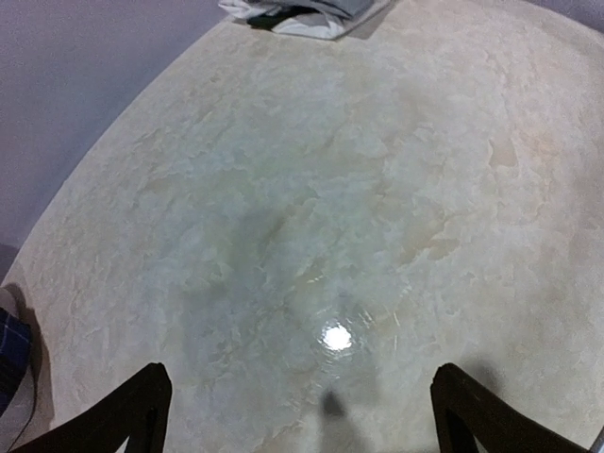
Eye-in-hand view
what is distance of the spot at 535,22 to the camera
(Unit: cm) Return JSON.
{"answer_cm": 30.7}
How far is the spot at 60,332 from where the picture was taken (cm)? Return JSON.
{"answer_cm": 30.5}
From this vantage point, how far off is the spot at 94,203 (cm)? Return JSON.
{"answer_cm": 37.7}
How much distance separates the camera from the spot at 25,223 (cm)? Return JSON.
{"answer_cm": 42.4}
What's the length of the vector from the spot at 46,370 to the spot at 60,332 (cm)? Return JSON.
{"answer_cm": 6.0}
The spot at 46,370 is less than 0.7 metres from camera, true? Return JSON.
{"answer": true}
